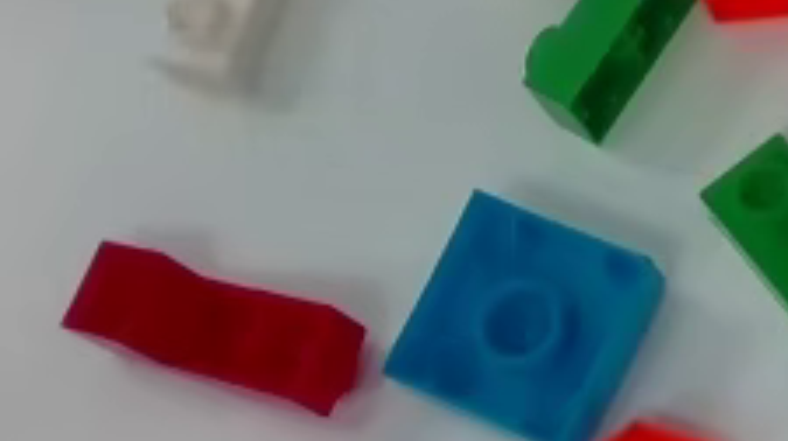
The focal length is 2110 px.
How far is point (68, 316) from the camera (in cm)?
33.3
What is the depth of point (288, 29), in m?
0.357
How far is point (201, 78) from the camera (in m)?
0.352
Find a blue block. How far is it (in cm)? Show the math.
Location: (534, 316)
Opposite edges: (430, 279), (625, 366)
Size in pixels = sqrt((625 - 430)**2 + (366 - 279)**2) = 214 px
True size ~ 3.3 cm
Distance = focal length * true size / size in pixels = 2110 * 3.3 / 214 = 32.5 cm
